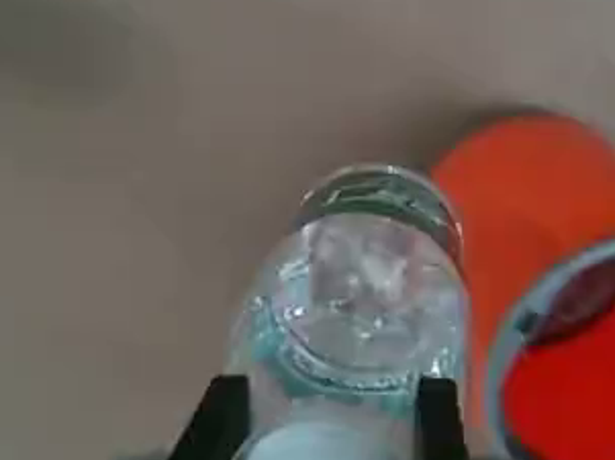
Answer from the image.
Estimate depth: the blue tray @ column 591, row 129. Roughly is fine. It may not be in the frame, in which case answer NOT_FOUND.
NOT_FOUND
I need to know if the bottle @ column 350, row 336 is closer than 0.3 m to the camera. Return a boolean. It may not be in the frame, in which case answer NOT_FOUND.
True
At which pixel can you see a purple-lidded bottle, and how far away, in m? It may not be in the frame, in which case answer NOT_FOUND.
NOT_FOUND
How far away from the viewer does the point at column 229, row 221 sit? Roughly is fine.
Along the camera's viewing axis, the point at column 229, row 221 is 0.58 m out.
